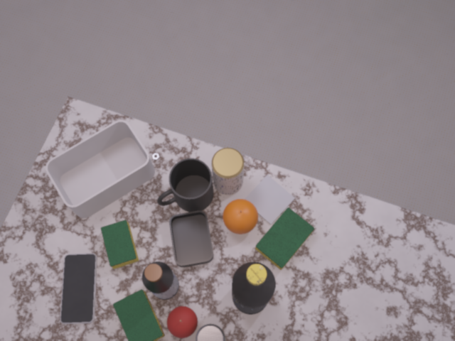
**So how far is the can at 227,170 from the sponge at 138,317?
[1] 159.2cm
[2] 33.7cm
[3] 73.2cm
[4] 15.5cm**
2

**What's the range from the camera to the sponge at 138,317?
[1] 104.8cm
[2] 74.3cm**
1

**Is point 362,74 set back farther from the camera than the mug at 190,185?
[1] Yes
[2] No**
1

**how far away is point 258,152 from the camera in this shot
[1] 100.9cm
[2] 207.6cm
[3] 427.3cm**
2

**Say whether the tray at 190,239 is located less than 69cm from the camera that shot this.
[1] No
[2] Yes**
1

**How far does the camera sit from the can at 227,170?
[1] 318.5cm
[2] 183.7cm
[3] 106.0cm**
3

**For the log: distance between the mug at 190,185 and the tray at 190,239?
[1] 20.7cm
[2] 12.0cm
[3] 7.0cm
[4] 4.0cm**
2

